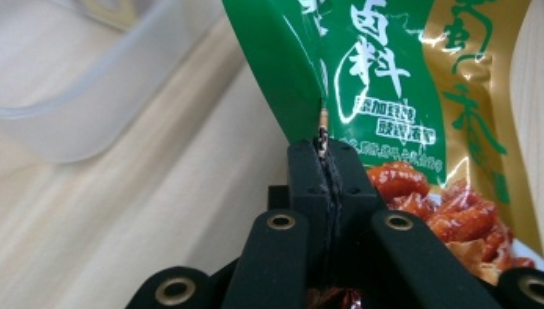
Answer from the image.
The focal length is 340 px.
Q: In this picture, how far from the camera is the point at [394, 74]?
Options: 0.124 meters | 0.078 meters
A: 0.124 meters
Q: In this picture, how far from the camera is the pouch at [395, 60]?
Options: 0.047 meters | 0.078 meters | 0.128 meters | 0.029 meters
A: 0.128 meters
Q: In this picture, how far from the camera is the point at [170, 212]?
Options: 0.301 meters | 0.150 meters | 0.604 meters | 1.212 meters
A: 0.150 meters
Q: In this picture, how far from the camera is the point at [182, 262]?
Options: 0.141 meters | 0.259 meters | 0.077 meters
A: 0.141 meters
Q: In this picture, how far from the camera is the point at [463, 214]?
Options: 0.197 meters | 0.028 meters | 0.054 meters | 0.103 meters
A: 0.103 meters
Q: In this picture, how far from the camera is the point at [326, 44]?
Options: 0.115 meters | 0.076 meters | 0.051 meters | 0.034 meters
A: 0.115 meters
